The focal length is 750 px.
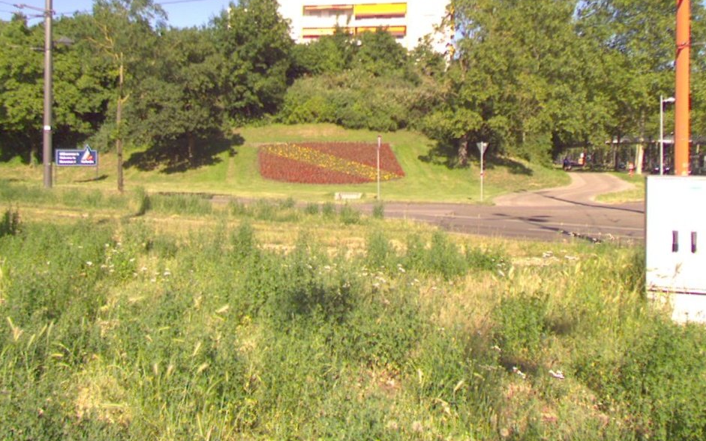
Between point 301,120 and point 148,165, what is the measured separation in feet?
38.5

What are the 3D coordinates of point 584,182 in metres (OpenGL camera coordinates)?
(17.37, 2.89, -57.67)

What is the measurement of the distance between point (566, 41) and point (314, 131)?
109ft

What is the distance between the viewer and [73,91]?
53236 millimetres

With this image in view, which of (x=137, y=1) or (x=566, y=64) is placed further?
(x=566, y=64)

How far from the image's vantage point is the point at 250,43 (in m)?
52.0

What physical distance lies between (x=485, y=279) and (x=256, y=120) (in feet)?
151

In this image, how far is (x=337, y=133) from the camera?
53373mm

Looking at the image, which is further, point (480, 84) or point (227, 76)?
point (227, 76)

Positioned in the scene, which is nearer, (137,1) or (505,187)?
(137,1)

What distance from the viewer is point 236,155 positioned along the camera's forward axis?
49665 millimetres

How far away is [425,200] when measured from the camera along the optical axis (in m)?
37.2

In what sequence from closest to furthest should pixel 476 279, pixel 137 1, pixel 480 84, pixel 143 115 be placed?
1. pixel 476 279
2. pixel 137 1
3. pixel 480 84
4. pixel 143 115

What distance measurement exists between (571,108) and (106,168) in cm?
4131

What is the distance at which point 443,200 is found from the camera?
37.2 metres

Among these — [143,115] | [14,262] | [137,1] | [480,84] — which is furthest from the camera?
[143,115]

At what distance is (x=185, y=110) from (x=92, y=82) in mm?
12391

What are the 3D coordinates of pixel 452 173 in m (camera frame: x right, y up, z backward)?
(6.25, 2.94, -47.76)

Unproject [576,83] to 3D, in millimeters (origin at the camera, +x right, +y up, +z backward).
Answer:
(20787, 12518, -70657)

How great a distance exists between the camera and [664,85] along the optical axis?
69.2 meters

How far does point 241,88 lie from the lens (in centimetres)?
5191

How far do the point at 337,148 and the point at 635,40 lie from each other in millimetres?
37194

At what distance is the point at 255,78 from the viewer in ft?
172
